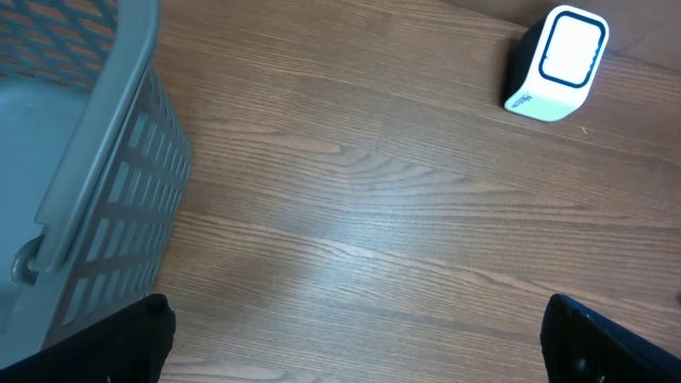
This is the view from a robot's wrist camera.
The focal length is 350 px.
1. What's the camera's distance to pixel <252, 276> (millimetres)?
419 millimeters
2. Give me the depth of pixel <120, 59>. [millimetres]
160 millimeters
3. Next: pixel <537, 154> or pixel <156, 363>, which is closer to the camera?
Pixel <156, 363>
